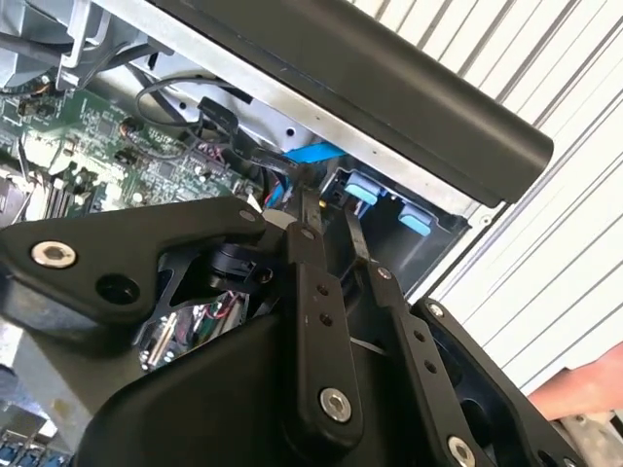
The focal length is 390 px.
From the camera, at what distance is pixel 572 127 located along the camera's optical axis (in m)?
0.304

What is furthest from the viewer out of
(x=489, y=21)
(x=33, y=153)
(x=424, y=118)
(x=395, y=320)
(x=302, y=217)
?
(x=33, y=153)

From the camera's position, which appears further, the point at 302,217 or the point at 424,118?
the point at 424,118

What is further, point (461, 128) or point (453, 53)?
point (453, 53)

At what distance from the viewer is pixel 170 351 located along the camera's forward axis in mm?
428

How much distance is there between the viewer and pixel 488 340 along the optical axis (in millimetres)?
411

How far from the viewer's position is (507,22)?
277mm

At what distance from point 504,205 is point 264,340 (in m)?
0.138

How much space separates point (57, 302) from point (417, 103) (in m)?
0.143

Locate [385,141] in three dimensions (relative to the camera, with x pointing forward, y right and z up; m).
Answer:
(0.164, 0.032, 0.038)

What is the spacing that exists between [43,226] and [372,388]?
0.074 meters

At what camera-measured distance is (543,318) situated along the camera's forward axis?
15.46 inches

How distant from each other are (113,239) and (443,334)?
9.0 centimetres

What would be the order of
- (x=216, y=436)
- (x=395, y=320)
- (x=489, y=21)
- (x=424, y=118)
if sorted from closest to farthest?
(x=216, y=436) < (x=395, y=320) < (x=424, y=118) < (x=489, y=21)

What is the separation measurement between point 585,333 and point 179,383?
1.518ft

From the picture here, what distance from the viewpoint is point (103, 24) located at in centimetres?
17.9

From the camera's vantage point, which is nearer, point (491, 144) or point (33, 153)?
point (491, 144)

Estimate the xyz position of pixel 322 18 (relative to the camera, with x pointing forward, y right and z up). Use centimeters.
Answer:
(14.7, 0.5, 8.2)

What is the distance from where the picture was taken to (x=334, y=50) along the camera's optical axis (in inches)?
5.92

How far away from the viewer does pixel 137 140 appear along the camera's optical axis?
330 millimetres

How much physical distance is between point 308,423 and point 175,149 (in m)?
0.310

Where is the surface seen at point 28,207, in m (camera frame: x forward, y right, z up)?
(0.367, -0.271, 0.023)

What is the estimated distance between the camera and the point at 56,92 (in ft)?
1.044
